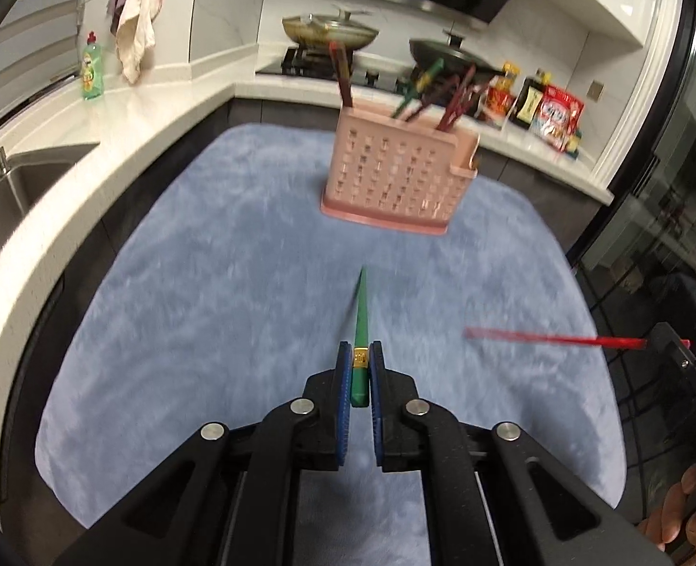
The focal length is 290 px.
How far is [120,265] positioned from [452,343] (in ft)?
1.245

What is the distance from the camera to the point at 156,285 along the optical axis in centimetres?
25.9

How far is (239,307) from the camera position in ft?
0.875

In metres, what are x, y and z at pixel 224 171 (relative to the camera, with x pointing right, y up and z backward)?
(-0.191, 0.169, -0.400)

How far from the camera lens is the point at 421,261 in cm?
35.8

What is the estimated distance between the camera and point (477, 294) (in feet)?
1.128

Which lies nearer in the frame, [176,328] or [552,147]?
[176,328]

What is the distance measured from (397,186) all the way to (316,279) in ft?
0.497

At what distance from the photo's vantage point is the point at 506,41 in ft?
2.626

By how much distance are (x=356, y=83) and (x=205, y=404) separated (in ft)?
2.719

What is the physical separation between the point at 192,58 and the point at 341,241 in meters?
0.700

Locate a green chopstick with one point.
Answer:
(360, 317)

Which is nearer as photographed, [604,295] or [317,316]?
[317,316]

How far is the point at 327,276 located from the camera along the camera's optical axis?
1.024 ft

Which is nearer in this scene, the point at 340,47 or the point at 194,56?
the point at 340,47

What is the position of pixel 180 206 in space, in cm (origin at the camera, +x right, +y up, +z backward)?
(-22.2, 9.9, -33.4)

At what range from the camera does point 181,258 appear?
28.5 centimetres

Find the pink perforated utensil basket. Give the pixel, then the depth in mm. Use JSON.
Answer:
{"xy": [397, 173], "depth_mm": 328}

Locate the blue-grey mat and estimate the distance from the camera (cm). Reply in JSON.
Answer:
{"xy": [216, 298], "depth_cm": 26.7}

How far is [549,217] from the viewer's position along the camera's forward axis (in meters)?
0.859
